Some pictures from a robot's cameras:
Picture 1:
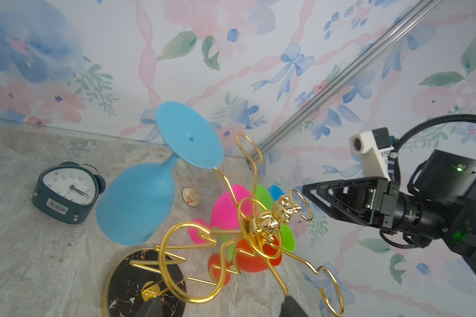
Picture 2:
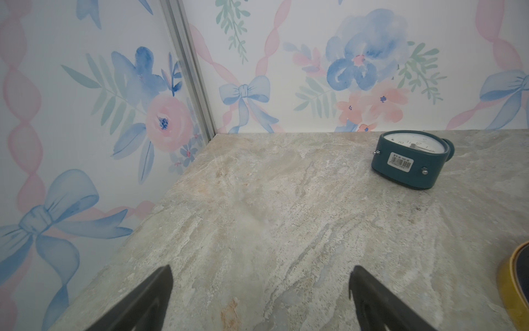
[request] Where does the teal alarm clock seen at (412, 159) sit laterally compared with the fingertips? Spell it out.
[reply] Right twenty-two centimetres.
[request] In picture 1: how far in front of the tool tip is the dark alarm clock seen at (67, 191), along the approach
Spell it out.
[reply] Twenty-five centimetres.
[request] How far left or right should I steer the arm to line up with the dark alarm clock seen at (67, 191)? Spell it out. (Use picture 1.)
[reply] Left twenty-five centimetres.
